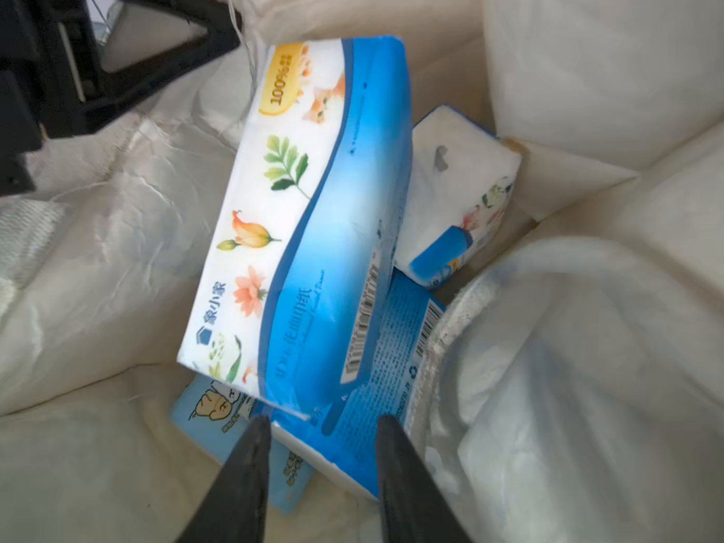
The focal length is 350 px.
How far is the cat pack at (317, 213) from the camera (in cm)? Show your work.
True span ≈ 14.0 cm
Edge pixels: (263, 400), (368, 38)
Span in the image = √((368 - 263)² + (400 - 38)²) = 377 px
Depth = focal length × true span / span in the image = 350 × 14.0 / 377 = 13.0 cm
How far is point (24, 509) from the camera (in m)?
0.148
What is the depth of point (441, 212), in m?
0.200
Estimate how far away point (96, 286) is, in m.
0.170
